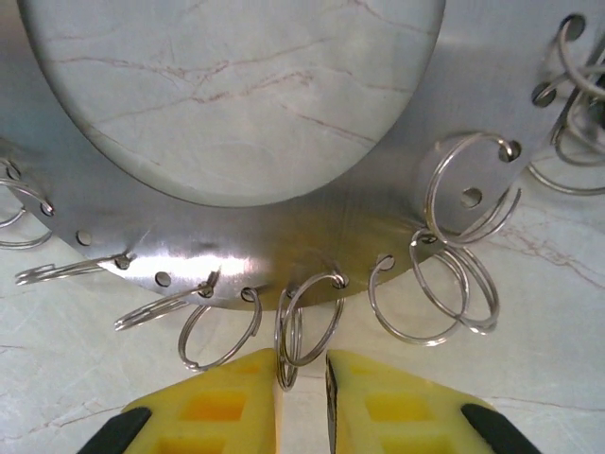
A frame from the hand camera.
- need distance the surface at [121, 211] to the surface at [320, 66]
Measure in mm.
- ~60 mm
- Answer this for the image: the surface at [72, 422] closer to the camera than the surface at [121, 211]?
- no
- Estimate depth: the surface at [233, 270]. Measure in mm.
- ~94 mm
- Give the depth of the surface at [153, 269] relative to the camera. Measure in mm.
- ~97 mm
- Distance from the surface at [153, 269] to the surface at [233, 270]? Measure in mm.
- ~22 mm
